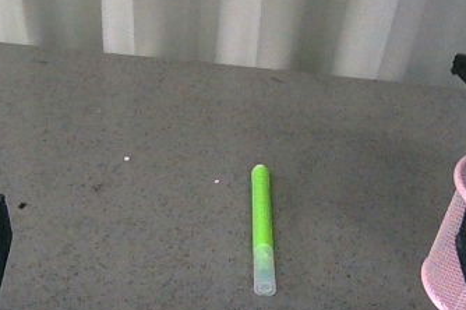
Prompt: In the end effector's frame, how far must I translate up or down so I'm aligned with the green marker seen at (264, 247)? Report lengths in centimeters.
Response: 23.6 centimeters down

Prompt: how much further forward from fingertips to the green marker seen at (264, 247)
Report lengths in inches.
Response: 9.2 inches

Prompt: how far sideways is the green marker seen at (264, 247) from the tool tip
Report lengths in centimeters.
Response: 5.7 centimeters to the right

